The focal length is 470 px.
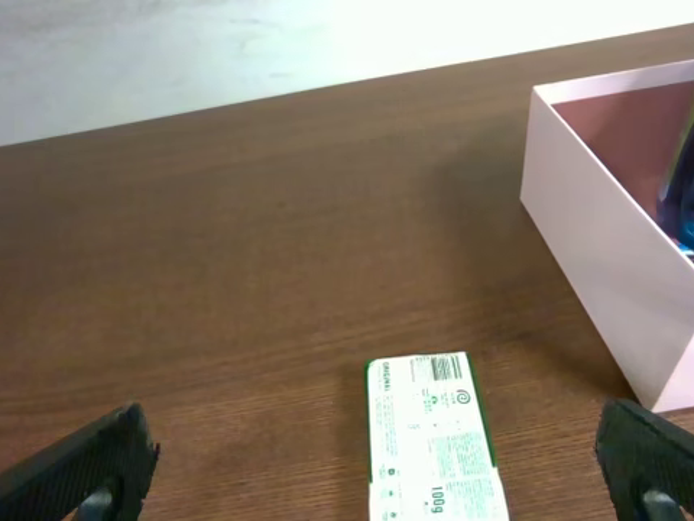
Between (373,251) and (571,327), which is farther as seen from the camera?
(373,251)

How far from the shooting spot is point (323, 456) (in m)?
0.244

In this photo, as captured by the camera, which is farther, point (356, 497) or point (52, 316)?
point (52, 316)

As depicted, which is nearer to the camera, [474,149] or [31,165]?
[474,149]

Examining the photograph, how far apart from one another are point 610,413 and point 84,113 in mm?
670

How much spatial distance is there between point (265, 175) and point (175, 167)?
0.109 metres

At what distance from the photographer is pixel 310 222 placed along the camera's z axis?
392 mm

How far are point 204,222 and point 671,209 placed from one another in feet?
1.189

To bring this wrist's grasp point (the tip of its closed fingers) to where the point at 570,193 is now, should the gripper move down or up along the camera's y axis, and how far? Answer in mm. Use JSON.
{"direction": "up", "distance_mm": 74}

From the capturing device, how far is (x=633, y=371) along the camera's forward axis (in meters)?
0.228

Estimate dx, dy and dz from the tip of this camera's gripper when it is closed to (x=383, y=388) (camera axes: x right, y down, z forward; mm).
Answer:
(13, 31, 141)

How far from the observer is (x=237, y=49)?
0.562 m

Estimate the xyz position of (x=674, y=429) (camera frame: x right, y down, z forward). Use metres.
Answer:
(0.054, 0.028, 0.073)

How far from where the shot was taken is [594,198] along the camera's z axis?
0.790ft

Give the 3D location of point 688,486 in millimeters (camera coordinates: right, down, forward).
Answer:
(51, 34, 65)

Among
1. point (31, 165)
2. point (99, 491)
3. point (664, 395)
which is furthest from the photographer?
point (31, 165)

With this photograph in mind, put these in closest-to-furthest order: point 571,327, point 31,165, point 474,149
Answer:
point 571,327
point 474,149
point 31,165

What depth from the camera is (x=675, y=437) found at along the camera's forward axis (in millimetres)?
70

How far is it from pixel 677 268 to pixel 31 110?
689mm

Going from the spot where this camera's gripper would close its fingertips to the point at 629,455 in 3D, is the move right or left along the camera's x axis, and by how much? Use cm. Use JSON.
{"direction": "right", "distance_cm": 4.5}

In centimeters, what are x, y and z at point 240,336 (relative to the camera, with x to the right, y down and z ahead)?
(-6.9, 5.0, 31.5)

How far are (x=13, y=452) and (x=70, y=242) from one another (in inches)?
8.01

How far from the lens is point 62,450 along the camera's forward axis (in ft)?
0.248

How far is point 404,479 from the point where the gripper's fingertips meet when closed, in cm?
12.5

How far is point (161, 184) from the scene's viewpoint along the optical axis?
1.579 feet

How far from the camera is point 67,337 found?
344 mm

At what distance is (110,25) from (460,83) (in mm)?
398
